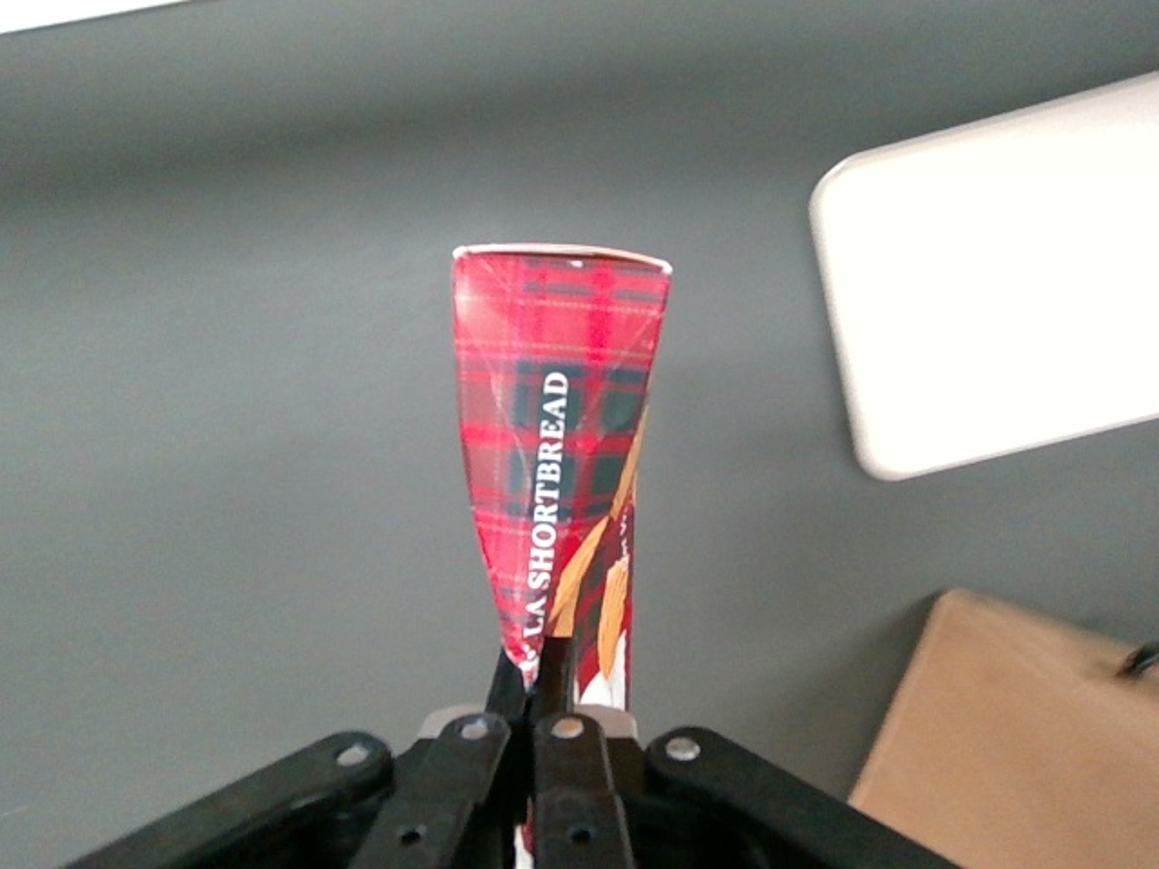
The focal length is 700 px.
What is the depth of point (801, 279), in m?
0.573
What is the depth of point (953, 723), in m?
0.551
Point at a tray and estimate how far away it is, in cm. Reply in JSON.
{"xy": [998, 297], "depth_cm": 57.1}
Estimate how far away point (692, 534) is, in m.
0.617
